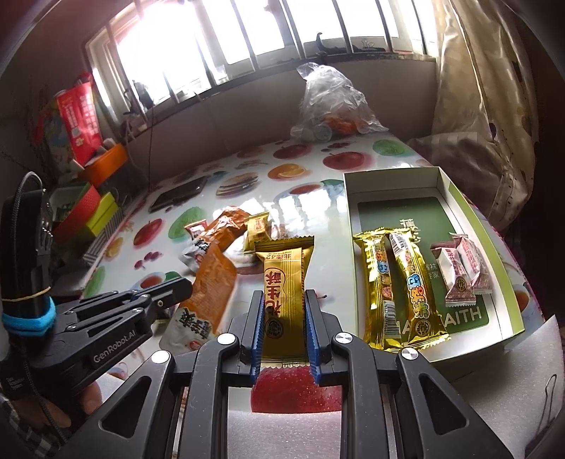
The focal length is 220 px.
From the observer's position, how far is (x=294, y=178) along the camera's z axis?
15.11 inches

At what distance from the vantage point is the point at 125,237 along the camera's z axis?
0.44m

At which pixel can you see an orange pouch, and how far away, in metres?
(212, 282), 0.204 metres

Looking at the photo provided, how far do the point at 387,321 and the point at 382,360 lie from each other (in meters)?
0.09

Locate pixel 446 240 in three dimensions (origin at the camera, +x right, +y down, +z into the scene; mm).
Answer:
(185, 0, 192)

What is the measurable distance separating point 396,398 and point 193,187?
0.52 m

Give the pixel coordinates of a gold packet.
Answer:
[284, 282]

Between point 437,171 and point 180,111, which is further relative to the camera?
point 180,111

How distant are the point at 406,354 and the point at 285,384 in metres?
0.12

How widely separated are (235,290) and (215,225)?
0.398 feet

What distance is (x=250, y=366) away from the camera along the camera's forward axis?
69 millimetres

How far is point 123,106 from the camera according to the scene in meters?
0.54

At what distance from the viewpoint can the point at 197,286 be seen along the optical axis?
188 mm

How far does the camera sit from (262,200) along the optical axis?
35.8cm

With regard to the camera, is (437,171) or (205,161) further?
(205,161)

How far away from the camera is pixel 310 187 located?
0.35m

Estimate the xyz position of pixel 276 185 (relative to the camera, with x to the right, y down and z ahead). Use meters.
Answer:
(-0.009, -0.099, 0.383)

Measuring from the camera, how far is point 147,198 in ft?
1.91

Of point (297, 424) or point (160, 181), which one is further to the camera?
point (160, 181)

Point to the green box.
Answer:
(509,310)
